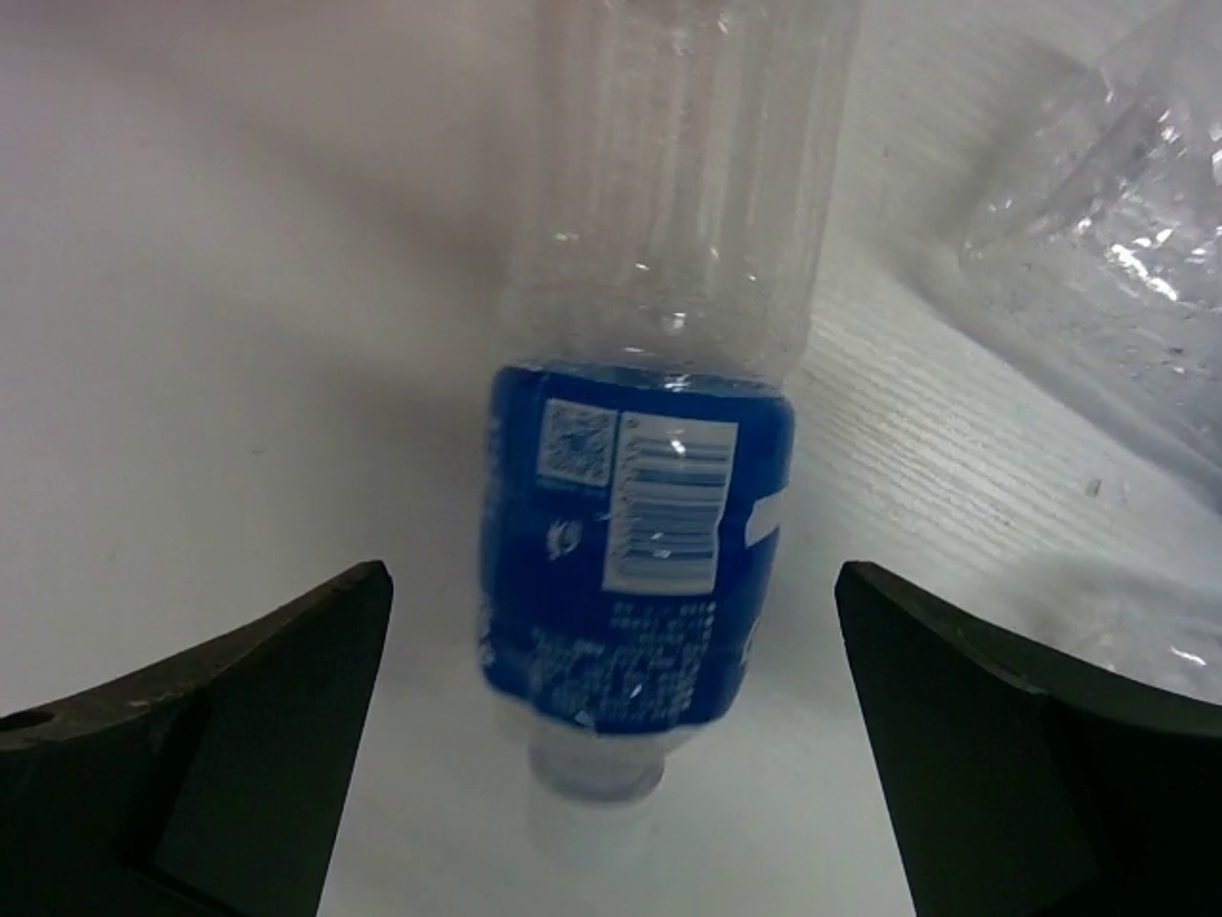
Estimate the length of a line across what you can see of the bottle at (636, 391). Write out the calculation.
Physical size ≈ 5.9 cm
Edges: (499, 376), (791, 409)
Apparent size = sqrt((791 - 499)^2 + (409 - 376)^2) = 294 px
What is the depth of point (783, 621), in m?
0.205
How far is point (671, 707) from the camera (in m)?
0.151
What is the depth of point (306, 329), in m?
0.206
